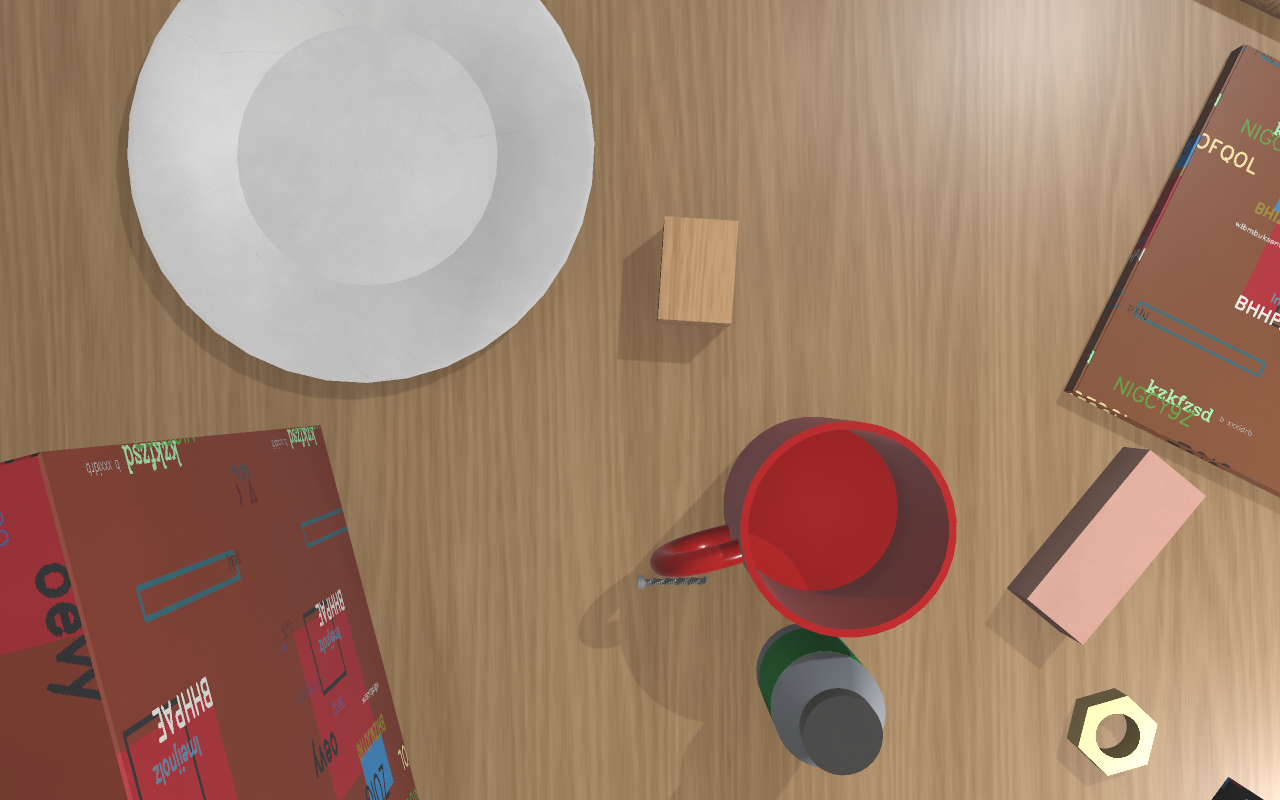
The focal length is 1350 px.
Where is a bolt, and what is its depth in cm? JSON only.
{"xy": [669, 582], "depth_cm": 62.0}
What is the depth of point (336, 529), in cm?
60.3
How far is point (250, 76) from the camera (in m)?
0.618
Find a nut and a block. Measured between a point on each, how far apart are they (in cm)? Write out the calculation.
Nut: at (1132, 740), depth: about 61.5 cm
Block: at (1106, 542), depth: about 59.2 cm
Offset across the image: about 9.5 cm
Depth offset = 61.5 - 59.2 = 2.3 cm
Straight-line distance = sqrt(offset across the image^2 + depth offset^2) = sqrt(9.5^2 + 2.3^2) = 9.8 cm
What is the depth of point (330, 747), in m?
0.508
